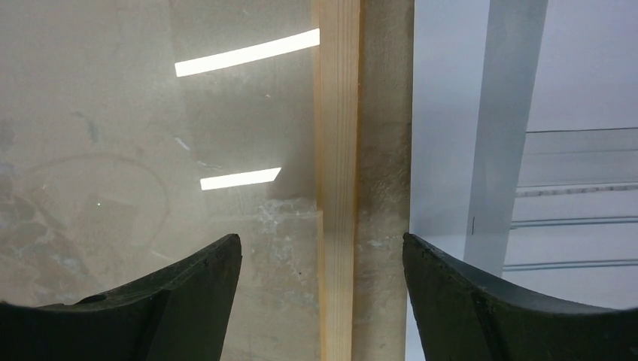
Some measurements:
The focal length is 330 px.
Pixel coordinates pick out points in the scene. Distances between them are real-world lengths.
* **the point at (606, 61) to the point at (324, 334) straight line:** 7.6 inches
* **camera-to-point at (485, 164) distance:** 5.6 inches
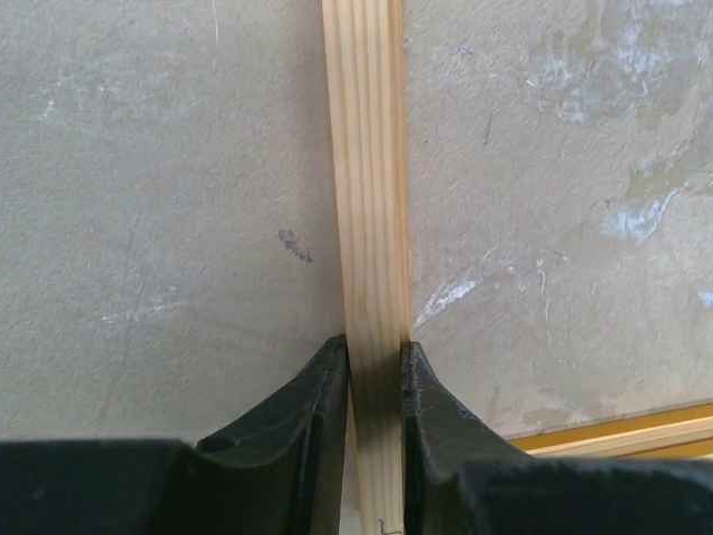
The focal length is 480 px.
* **the point at (369, 360) to the point at (364, 161) straight line:** 2.3 inches
* **camera-to-point at (364, 161) distance:** 5.0 inches
